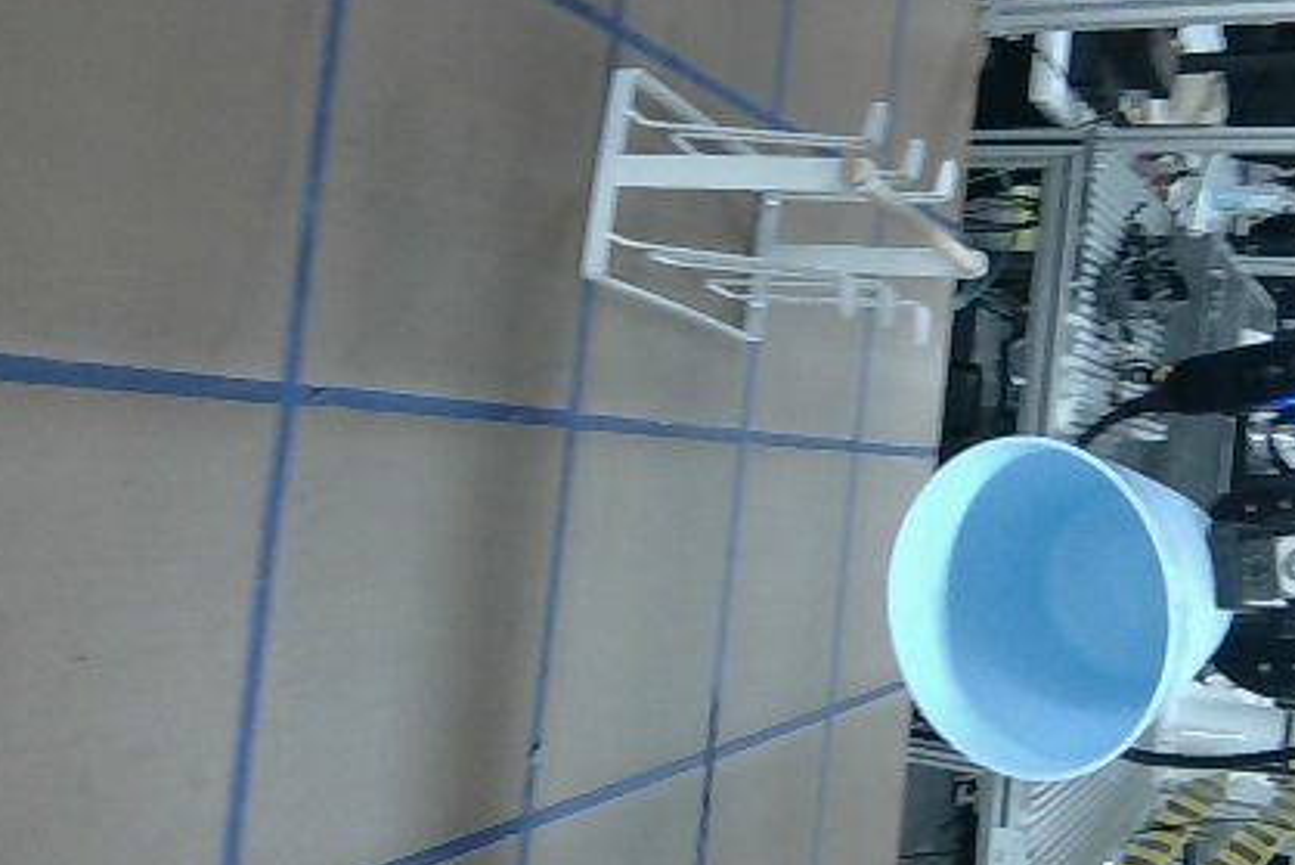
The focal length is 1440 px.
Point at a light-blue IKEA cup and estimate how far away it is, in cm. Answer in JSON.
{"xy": [1051, 575], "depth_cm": 42.3}
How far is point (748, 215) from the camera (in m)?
1.070
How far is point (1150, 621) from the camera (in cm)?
41.9
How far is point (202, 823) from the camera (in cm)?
62.4
